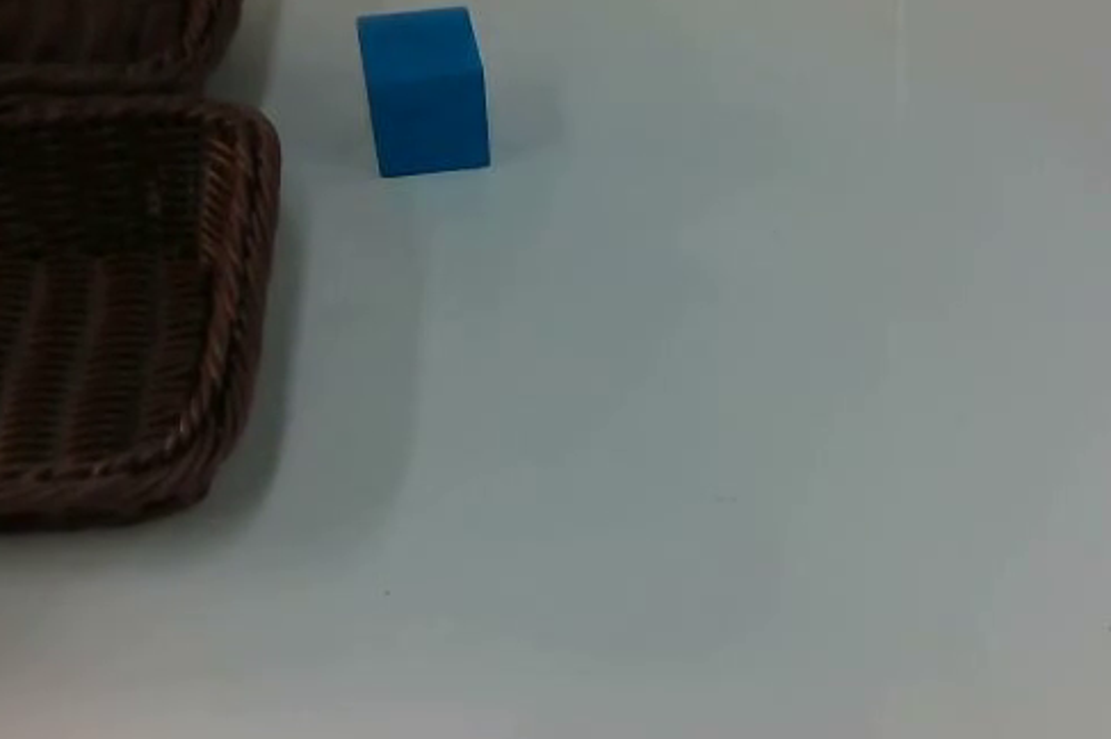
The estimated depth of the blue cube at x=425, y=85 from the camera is 577 mm.
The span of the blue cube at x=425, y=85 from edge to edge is 48 mm.
